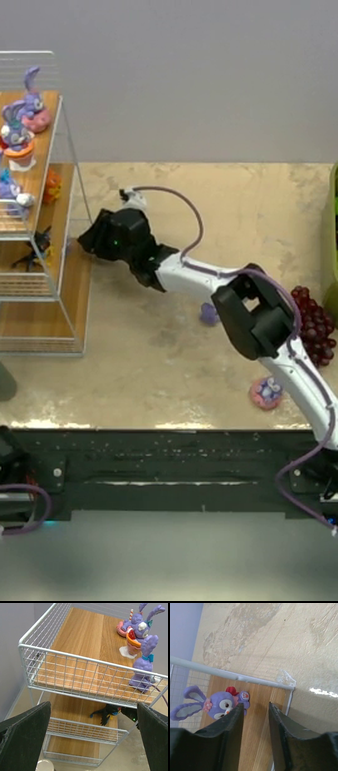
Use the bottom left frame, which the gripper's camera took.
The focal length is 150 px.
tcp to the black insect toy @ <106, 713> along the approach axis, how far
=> 11 cm
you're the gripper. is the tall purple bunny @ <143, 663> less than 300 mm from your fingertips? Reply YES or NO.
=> YES
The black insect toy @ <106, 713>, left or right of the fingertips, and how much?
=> 2 cm right
